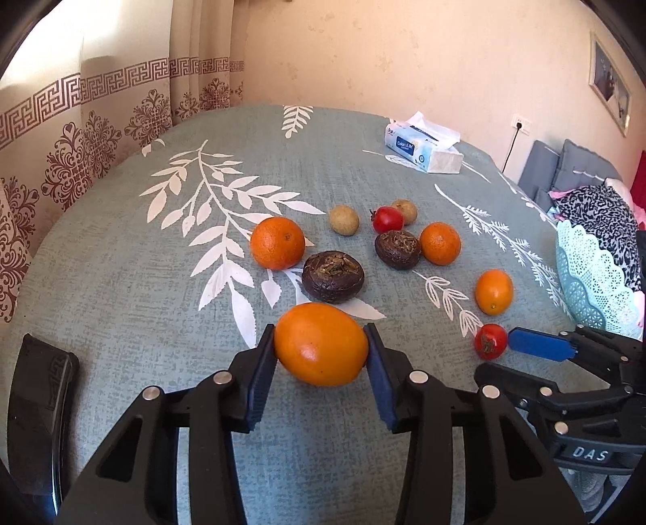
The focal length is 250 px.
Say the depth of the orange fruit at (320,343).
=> 9.6 cm
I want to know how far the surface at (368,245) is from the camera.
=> 21.4 cm
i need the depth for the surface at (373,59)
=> 79.7 cm
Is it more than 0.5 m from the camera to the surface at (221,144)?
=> nope
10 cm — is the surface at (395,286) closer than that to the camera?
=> nope
